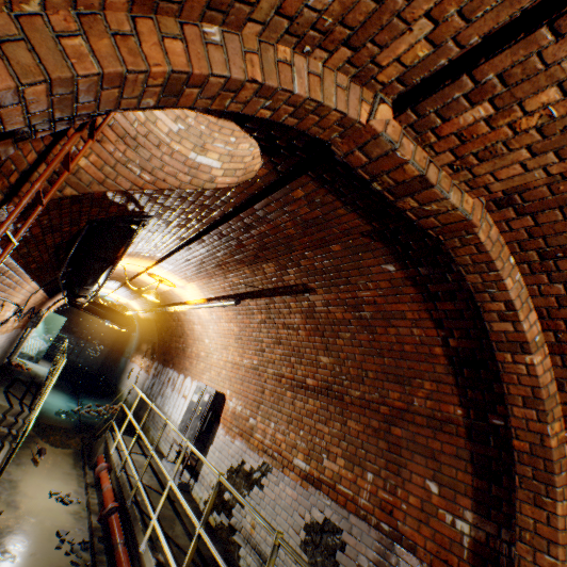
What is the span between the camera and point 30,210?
2682 millimetres

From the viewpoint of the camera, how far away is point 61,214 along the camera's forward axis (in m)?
3.21

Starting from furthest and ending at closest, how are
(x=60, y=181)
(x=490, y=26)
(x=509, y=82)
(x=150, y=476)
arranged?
(x=150, y=476) > (x=60, y=181) > (x=509, y=82) > (x=490, y=26)

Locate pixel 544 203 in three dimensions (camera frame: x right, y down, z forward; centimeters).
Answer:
(162, -51, 211)

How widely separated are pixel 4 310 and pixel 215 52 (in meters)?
6.61

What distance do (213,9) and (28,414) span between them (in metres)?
9.40

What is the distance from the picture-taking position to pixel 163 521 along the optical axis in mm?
5381

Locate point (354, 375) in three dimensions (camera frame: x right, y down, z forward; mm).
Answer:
(910, 1168, 4487)

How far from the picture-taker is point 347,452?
14.4 feet

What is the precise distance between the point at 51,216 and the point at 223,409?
5.57 meters

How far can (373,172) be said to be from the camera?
2116 mm

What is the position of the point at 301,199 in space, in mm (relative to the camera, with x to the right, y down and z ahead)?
(153, -741, 2946)

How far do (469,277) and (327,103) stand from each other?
1.72 m

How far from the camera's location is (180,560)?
4.55m

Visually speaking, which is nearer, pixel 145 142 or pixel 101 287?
pixel 145 142

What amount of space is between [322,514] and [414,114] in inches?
175

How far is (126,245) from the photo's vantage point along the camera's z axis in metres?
4.20

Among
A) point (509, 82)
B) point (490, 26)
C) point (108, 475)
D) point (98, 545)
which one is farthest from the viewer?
point (108, 475)

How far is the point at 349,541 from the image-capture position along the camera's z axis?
12.8ft

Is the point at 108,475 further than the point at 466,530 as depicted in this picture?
Yes

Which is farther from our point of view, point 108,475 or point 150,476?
point 108,475

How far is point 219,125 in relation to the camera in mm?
3645

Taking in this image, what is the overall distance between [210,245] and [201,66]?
142 inches
